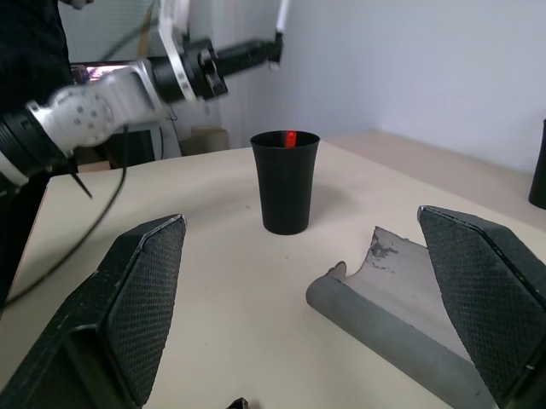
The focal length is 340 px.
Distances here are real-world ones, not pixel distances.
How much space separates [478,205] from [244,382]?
1.380 feet

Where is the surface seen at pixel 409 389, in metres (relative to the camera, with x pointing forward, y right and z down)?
(0.230, 0.097, 0.127)

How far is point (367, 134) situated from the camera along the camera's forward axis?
0.88m

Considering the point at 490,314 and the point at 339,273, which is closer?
the point at 490,314

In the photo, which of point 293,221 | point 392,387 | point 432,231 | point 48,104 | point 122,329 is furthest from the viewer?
point 293,221

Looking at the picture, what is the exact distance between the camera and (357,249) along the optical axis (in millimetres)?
386

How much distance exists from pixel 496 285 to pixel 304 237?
1.142ft

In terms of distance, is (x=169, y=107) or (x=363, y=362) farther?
(x=169, y=107)

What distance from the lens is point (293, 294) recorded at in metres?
0.32

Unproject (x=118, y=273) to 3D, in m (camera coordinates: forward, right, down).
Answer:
(0.065, -0.029, 0.013)

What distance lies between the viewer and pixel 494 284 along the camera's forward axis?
2.68 inches

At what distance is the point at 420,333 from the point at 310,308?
94mm

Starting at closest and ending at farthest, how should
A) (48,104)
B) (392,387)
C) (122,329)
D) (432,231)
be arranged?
(122,329) < (432,231) < (392,387) < (48,104)

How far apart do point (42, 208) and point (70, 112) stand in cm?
27.5

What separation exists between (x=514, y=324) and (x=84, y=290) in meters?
0.08

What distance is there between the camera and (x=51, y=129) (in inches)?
11.84

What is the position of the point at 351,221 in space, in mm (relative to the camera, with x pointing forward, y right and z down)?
(444, 110, 22)

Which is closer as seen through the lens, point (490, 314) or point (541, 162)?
point (490, 314)

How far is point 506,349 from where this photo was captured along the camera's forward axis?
6.5cm

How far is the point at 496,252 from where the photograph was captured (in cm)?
6.9

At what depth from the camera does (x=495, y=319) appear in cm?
6.8

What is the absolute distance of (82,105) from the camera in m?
0.31
